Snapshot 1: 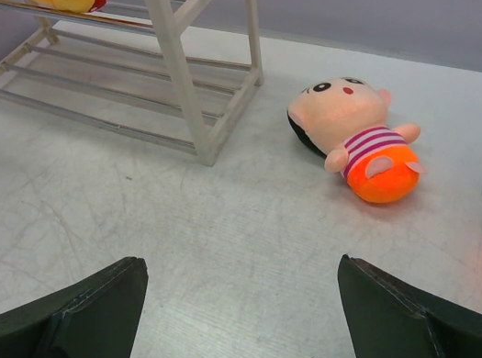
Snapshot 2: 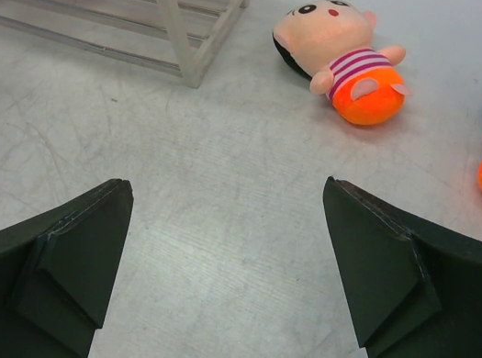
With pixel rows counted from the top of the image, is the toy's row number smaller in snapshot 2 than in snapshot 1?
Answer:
yes
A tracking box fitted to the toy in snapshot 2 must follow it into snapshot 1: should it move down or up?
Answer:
down
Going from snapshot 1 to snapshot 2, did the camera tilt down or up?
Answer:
down
